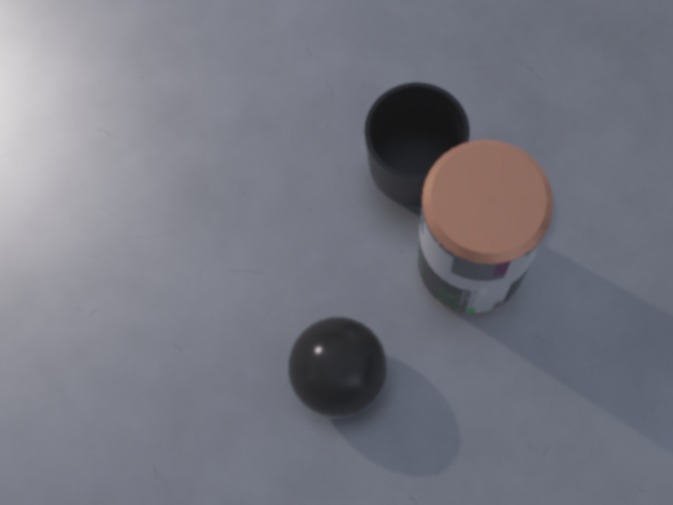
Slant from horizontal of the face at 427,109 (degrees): 88
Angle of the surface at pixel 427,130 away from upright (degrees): 89
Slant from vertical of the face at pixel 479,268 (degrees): 1
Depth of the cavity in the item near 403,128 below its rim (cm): 5
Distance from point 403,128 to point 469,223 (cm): 16
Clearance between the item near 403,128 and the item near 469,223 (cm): 1
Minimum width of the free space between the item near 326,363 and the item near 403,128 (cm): 8
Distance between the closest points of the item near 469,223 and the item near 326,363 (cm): 4
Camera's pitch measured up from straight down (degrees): 16
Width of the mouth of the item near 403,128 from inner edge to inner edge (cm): 6
